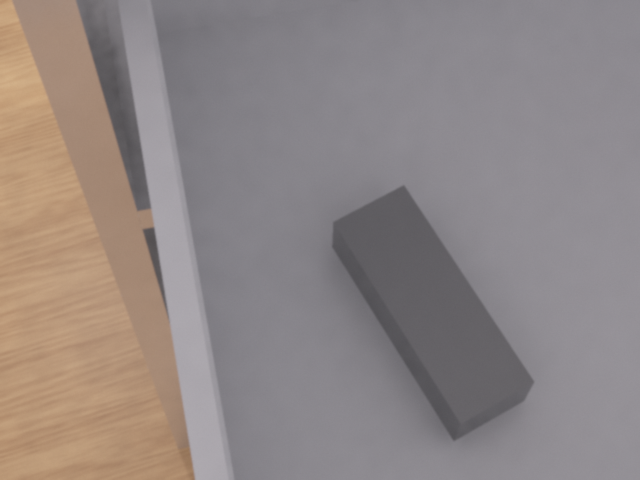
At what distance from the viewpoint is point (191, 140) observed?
1.584 feet

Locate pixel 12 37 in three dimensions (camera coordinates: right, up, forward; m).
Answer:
(-0.210, 0.138, 0.892)

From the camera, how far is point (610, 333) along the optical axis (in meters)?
0.454

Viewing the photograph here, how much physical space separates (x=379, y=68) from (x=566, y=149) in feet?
0.251

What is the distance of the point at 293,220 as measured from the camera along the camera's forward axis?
47.0 cm

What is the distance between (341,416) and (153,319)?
0.520 ft

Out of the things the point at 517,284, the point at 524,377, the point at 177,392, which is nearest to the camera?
the point at 524,377

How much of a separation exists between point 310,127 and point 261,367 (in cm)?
9.5

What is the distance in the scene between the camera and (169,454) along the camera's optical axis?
0.779 meters

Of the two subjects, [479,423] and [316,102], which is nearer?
[479,423]

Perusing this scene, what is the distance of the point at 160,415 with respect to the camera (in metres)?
0.788

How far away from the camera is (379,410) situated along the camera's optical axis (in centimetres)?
44.3

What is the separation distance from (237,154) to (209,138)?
1.2 cm

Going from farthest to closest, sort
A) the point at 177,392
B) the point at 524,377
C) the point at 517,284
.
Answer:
1. the point at 177,392
2. the point at 517,284
3. the point at 524,377

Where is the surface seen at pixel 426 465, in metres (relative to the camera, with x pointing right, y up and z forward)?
(0.036, -0.075, 0.435)

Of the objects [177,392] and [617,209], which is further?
[177,392]

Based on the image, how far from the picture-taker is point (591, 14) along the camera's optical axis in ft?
1.659

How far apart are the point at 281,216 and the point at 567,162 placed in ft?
0.352

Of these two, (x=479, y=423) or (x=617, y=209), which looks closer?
(x=479, y=423)

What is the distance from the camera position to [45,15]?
0.352m

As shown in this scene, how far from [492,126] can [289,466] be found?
14.8 cm

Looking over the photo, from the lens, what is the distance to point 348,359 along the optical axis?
45.0cm

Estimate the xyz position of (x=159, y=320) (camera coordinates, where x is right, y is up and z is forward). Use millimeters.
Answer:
(-71, -36, 579)
